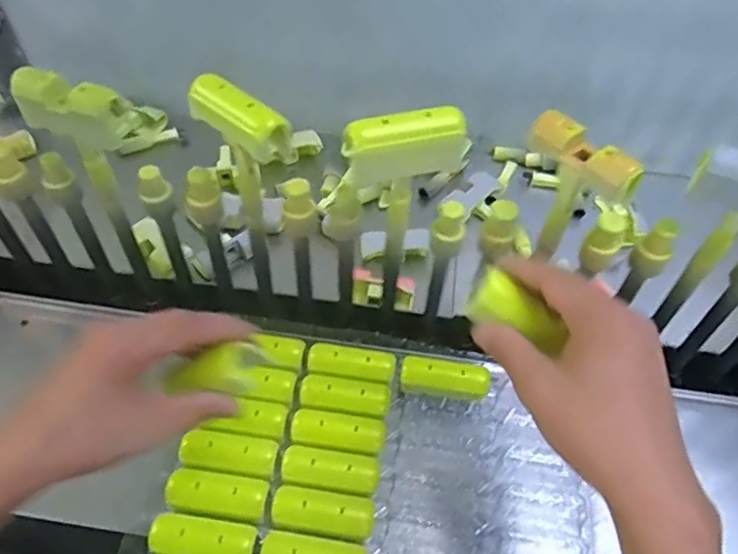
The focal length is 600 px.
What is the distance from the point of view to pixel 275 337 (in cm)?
53.5

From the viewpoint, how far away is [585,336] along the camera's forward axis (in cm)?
30.9

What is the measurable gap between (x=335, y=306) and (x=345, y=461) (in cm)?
15.5

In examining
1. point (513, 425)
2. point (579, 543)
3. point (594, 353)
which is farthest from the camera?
point (513, 425)

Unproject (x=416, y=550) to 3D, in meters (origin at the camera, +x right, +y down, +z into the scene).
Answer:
(0.036, 0.210, 0.462)

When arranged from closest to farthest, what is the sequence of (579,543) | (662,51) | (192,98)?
(192,98) < (579,543) < (662,51)

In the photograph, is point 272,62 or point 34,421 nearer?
point 34,421

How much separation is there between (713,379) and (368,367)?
322 mm

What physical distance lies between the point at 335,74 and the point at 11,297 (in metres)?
0.431

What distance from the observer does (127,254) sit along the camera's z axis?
584 millimetres

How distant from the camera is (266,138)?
38.4 centimetres

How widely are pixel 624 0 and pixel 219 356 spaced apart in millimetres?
602

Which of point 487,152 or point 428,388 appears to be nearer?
point 428,388

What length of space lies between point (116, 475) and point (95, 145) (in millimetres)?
497

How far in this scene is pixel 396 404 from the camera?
0.515 m

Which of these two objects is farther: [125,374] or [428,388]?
[428,388]

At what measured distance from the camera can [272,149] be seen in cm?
39.3

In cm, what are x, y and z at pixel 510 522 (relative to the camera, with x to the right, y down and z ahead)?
(11.1, 19.2, 47.1)

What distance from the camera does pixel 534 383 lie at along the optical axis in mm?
325

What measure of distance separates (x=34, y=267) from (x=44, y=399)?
33.8 centimetres

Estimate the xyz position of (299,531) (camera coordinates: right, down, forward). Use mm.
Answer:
(-52, 188, 444)

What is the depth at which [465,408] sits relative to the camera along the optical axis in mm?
516

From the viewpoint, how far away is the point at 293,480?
1.530 feet
